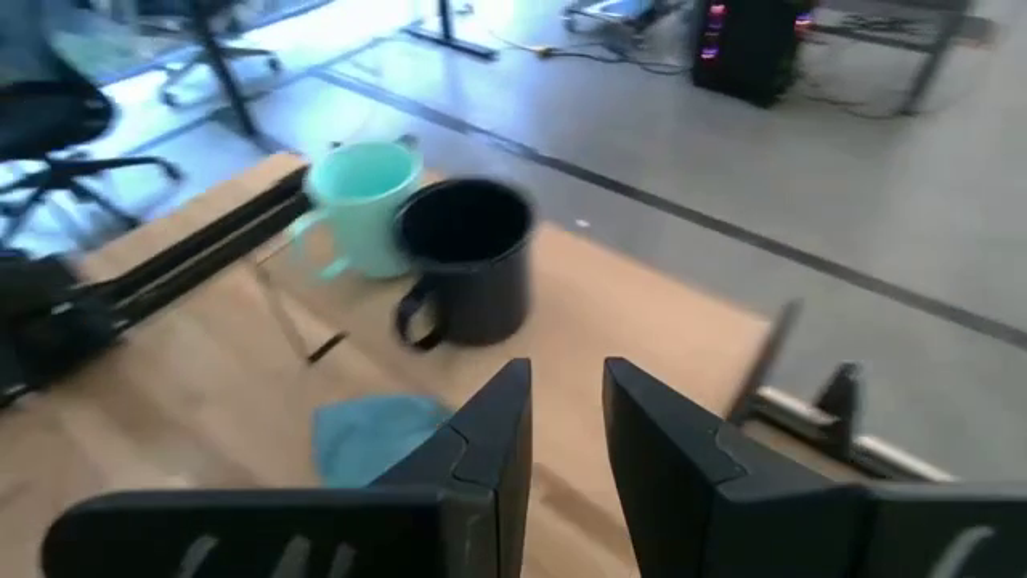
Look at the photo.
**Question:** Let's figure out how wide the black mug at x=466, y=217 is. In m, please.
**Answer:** 0.077 m.

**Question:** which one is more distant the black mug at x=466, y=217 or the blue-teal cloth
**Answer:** The blue-teal cloth.

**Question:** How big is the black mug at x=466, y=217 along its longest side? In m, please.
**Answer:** 0.124 m.

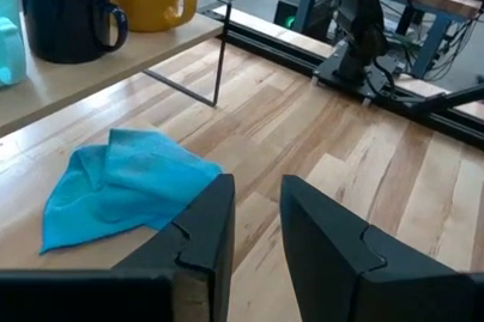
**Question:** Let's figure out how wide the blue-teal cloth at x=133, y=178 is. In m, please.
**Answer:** 0.192 m.

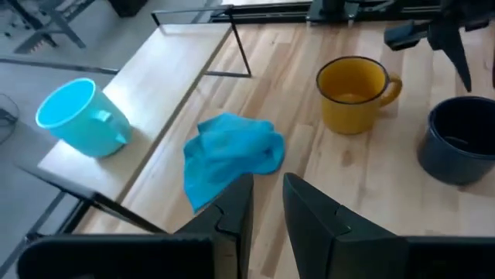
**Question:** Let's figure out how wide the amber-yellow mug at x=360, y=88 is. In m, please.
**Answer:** 0.121 m.

